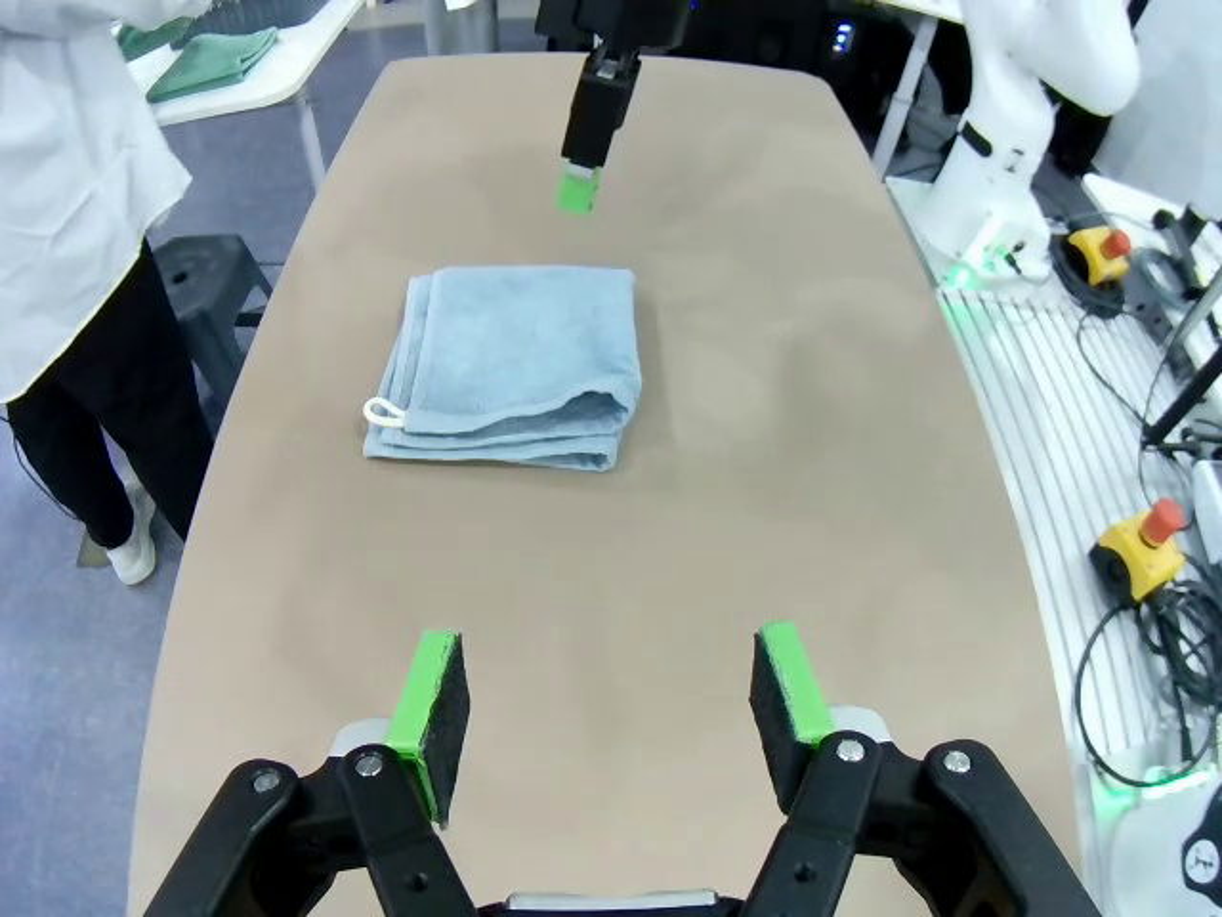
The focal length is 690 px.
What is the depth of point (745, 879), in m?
0.328
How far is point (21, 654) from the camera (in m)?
1.158
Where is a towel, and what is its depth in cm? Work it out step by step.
Location: (516, 363)
Endpoints: (389, 357), (639, 372)
Size in pixels = √((639 - 389)² + (372 - 357)²) = 250 px
Physical size ≈ 18.9 cm
Depth = focal length · physical size / size in pixels = 690 · 18.9 / 250 = 52.2 cm
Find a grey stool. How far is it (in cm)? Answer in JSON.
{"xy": [210, 272], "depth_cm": 122.5}
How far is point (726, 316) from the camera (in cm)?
54.9
